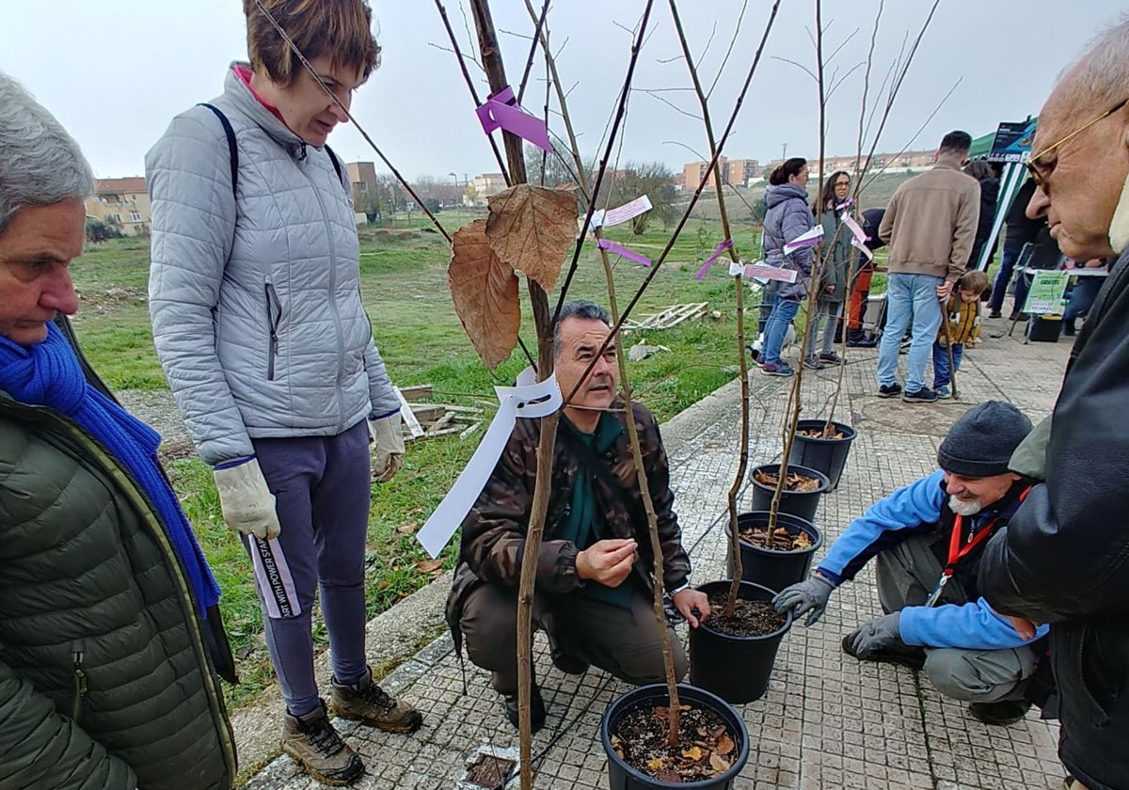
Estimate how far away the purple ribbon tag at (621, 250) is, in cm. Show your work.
Edges: (597, 241), (651, 263)
Physical size ≈ 14.8 cm
Size in pixels = √((651 - 597)² + (263 - 241)²) = 58 px
Focal length ≈ 630 px
Depth = focal length × physical size / size in pixels = 630 × 14.8 / 58 = 160.8 cm
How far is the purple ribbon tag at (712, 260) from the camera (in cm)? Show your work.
Edges: (731, 239), (694, 279)
Physical size ≈ 16.8 cm
Size in pixels = √((731 - 694)² + (279 - 239)²) = 54 px
Depth = focal length × physical size / size in pixels = 630 × 16.8 / 54 = 196.0 cm
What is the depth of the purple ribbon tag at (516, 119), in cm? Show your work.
Edges: (491, 94), (549, 152)
Physical size ≈ 9.8 cm
Size in pixels = √((549 - 491)² + (152 - 94)²) = 82 px
Depth = focal length × physical size / size in pixels = 630 × 9.8 / 82 = 75.3 cm
